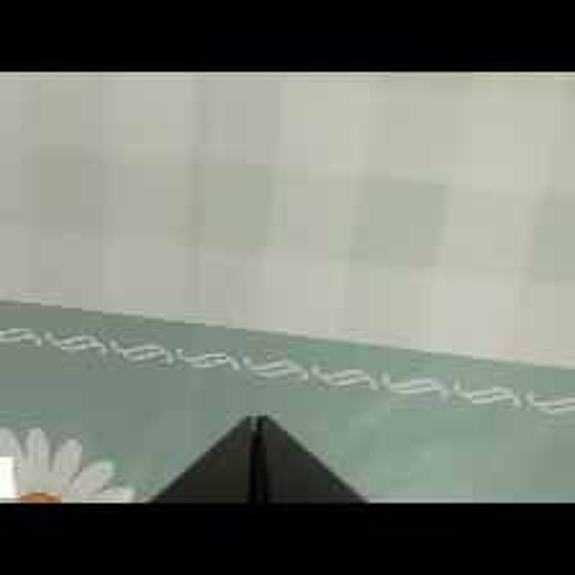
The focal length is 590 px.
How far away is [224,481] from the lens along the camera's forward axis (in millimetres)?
141

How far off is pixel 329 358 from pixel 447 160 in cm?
11.3

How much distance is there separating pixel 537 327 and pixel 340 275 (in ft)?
0.333

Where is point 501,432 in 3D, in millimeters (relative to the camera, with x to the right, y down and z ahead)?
(135, 60, 315)

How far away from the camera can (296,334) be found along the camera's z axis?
311 mm

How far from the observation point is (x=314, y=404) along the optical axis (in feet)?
1.054

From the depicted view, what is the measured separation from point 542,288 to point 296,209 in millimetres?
127

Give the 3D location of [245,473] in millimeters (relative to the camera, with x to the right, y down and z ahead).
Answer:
(-1, 40, 153)

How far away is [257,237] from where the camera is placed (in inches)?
11.72

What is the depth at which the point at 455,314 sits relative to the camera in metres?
0.298

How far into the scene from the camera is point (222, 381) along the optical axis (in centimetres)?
32.4

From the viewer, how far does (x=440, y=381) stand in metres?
0.308

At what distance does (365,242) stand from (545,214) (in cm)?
8.4

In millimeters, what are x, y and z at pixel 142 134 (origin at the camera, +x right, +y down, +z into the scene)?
(-53, -91, 290)

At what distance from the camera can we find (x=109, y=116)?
290 millimetres

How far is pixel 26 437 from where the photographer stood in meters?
0.350

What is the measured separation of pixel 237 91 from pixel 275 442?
182 millimetres

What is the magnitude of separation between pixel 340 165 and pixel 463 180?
0.058 metres
